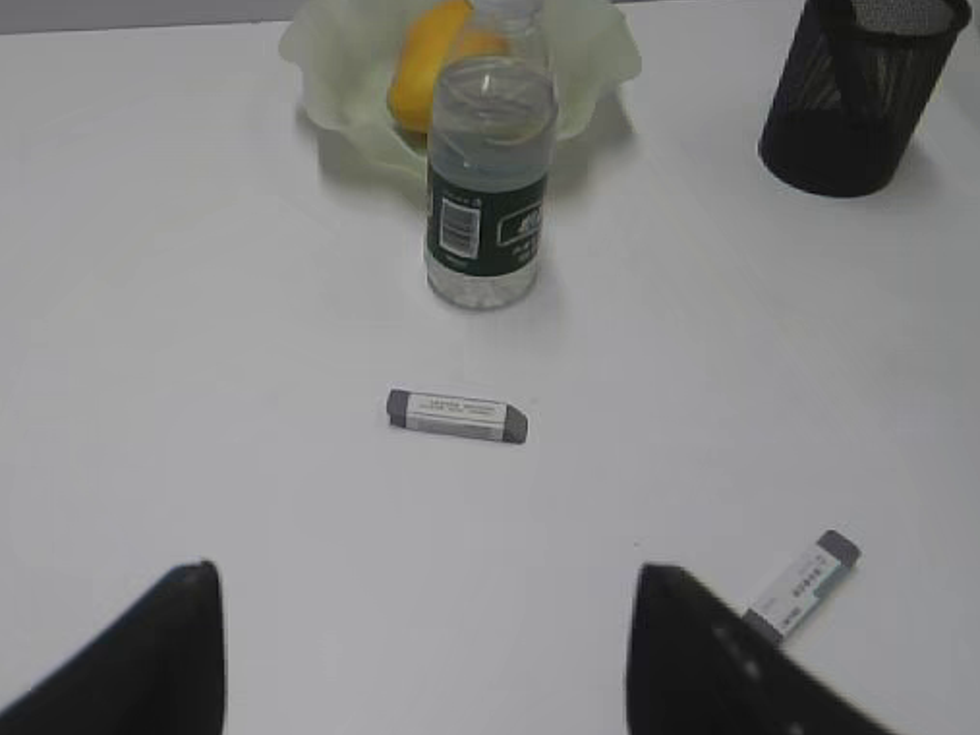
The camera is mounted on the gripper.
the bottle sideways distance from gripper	right by 3.4cm
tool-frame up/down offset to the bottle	up by 3.9cm
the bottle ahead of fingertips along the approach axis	32.7cm
